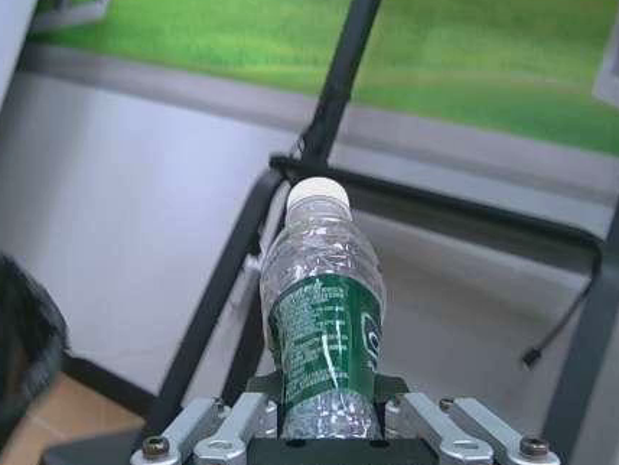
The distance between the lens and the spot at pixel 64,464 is 74.5 cm.
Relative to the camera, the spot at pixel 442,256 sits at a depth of 104.4 cm.
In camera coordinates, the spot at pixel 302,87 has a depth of 121.0 cm.
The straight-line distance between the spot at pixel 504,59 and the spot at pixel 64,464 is 98.9 cm.
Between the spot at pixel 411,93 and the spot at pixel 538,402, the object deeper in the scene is the spot at pixel 411,93.
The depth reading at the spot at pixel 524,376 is 95.6 cm.
